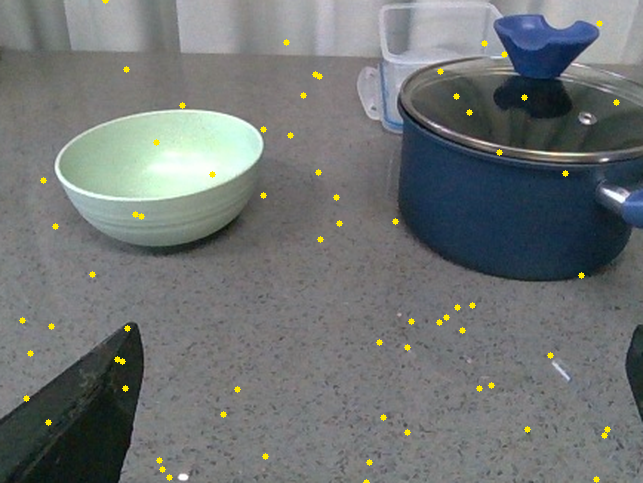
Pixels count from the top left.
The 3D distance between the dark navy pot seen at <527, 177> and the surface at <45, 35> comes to 73 cm.
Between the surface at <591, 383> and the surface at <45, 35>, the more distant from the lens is the surface at <45, 35>.
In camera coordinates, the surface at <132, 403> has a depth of 10 cm.
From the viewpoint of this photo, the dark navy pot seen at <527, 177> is 32 cm away.
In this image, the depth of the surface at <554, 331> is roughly 33 cm.
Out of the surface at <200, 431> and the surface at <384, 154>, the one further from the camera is the surface at <384, 154>.
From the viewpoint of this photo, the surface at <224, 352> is 32 cm away.
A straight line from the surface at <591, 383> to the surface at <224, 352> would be 19 cm long.
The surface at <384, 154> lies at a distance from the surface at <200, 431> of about 31 cm.
